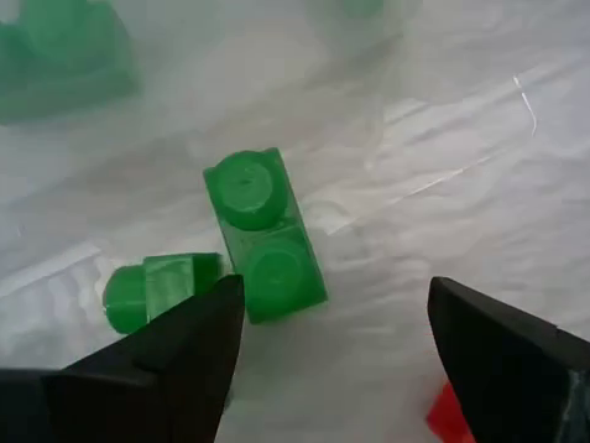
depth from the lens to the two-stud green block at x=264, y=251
~14.0 centimetres.

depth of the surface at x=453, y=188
~18.2 centimetres.

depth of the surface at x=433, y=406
~17.3 centimetres.

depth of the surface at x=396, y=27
~18.6 centimetres.

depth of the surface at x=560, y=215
~18.1 centimetres.

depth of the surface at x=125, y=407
~4.9 centimetres.

